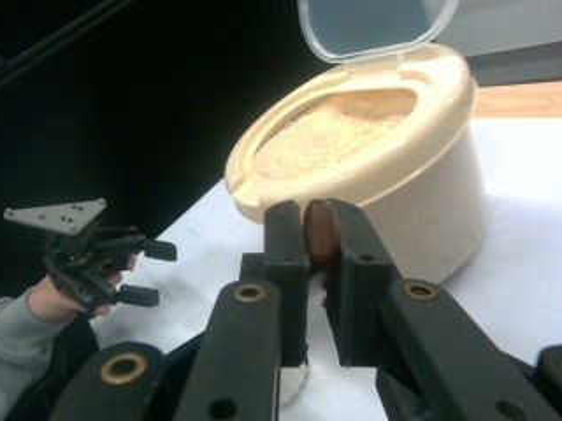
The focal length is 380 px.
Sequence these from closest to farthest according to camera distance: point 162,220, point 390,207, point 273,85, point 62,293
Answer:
point 390,207, point 62,293, point 162,220, point 273,85

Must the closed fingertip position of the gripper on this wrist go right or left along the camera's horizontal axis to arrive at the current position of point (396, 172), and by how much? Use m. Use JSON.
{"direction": "right", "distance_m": 0.060}

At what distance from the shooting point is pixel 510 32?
5.509ft

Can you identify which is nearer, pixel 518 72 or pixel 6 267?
pixel 6 267

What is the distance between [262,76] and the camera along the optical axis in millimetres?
1426

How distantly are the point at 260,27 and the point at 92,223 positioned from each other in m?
1.182

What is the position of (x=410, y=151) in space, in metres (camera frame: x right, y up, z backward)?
(0.075, 0.034, -0.223)

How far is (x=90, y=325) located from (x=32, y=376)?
102 millimetres

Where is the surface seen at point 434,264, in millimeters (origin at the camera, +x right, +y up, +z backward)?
(113, -39, -281)

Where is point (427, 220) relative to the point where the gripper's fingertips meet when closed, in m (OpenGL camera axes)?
(0.092, 0.000, -0.147)

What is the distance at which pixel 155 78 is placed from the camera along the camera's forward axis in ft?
3.966

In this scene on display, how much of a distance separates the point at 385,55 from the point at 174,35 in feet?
3.578

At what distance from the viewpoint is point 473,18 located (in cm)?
172.8

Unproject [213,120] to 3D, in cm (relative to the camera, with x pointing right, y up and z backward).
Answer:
(-24.0, 32.2, -135.4)

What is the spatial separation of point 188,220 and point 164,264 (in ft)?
0.318

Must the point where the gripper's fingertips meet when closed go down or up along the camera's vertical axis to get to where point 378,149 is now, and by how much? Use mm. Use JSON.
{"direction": "up", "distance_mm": 42}

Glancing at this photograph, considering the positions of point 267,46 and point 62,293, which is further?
point 267,46

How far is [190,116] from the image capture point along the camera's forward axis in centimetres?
130.7

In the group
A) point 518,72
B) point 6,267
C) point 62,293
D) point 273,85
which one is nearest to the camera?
point 62,293

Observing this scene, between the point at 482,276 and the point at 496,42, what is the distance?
185.9 centimetres

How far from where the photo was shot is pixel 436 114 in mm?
230

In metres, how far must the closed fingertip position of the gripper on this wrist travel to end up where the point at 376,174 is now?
0.125

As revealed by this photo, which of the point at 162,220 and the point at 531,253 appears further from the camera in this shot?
the point at 162,220

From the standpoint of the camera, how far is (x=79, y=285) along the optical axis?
1.313 ft

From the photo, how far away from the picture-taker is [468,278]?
0.306m

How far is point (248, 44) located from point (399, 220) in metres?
1.279

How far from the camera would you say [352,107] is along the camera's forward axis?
34.9 centimetres
